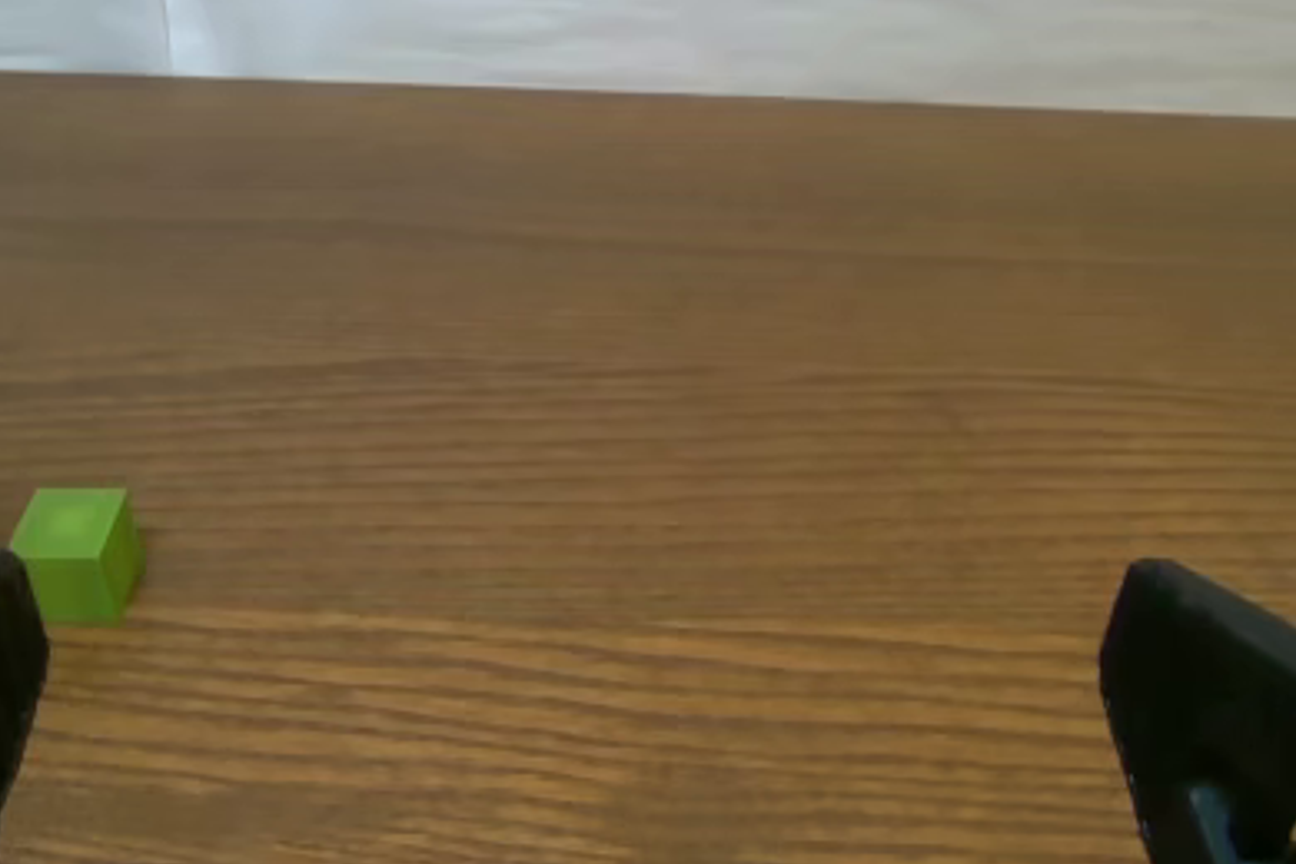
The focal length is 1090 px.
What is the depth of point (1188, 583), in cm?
9.0
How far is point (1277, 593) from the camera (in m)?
0.33
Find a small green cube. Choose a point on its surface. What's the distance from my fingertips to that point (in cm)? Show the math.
Where the fingertips would meet: pixel (570, 615), depth ~ 9.9 cm
Small green cube: pixel (81, 546), depth ~ 29.8 cm
Forward = object depth - fingertip depth = 29.8 - 9.9 = 19.9 cm
Right of the fingertips ~ -13.4 cm
Down from the fingertips ~ 4.3 cm
Total distance = sqrt(forward**2 + right**2 + down**2) = sqrt(19.9**2 + (-13.4)**2 + 4.3**2) = 24.4 cm
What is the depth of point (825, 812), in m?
0.26
